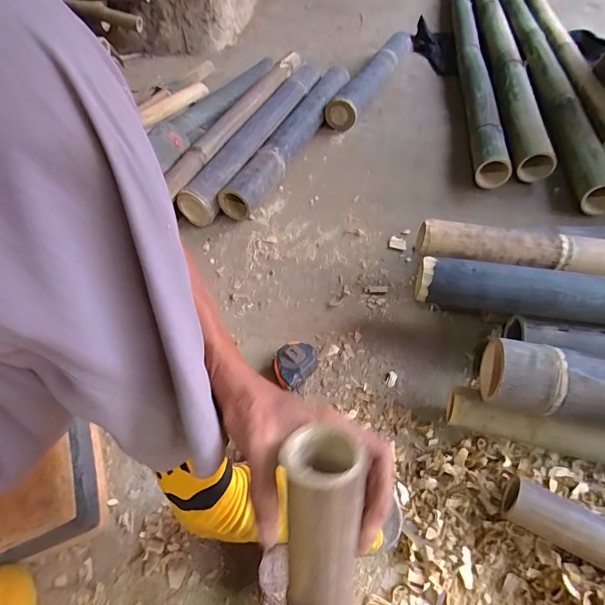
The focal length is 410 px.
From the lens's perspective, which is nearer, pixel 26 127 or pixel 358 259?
pixel 26 127

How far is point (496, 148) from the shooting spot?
76.0cm

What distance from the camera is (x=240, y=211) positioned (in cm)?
80.9

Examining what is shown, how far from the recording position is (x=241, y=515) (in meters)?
0.373

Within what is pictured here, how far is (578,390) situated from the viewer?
421 millimetres

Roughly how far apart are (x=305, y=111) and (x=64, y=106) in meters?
0.888

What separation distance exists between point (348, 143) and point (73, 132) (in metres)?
0.877

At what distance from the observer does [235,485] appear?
0.379 metres

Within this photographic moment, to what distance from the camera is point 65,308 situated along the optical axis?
186 mm

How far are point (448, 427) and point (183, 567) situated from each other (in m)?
0.363

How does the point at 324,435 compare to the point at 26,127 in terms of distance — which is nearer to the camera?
the point at 26,127

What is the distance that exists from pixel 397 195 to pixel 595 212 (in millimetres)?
346

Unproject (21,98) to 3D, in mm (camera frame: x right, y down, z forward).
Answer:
(-100, -73, 145)

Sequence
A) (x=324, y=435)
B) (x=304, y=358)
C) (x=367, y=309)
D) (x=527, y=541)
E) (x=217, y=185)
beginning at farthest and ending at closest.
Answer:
(x=217, y=185), (x=367, y=309), (x=304, y=358), (x=527, y=541), (x=324, y=435)

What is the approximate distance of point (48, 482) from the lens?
16.47 inches

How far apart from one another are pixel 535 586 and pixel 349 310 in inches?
15.94

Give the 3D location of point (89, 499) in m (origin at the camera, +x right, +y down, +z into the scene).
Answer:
(-0.241, 0.223, 0.459)

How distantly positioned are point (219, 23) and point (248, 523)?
165.4 cm

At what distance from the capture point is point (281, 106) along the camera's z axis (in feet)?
3.213

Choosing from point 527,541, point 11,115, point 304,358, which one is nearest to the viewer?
point 11,115

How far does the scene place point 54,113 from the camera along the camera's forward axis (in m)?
0.151

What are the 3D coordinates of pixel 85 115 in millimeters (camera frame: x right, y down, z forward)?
(-84, -73, 157)

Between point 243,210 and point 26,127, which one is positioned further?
point 243,210
